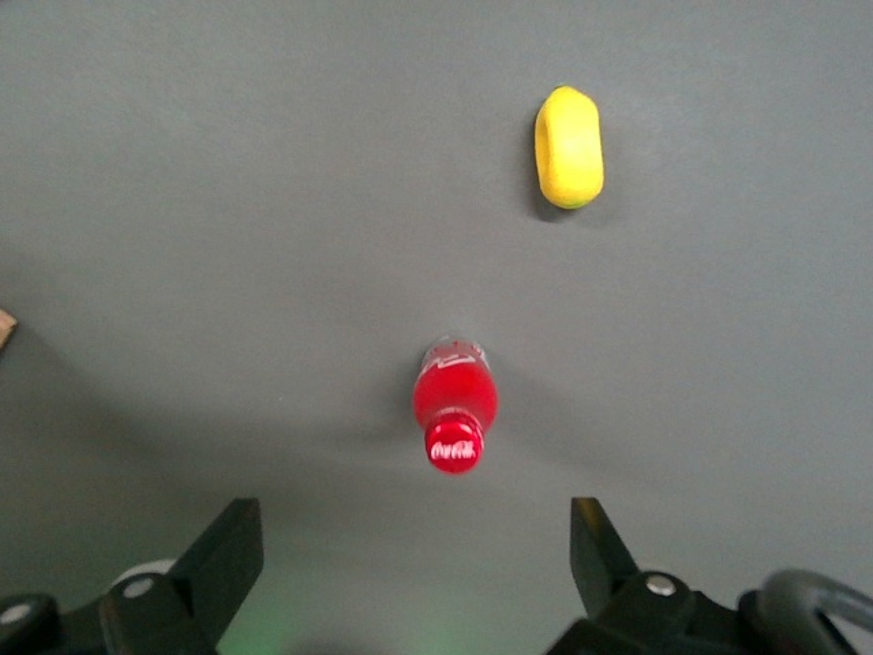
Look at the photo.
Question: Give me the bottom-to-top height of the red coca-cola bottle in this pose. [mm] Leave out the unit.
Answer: 190

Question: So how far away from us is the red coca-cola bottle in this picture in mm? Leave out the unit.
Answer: 284

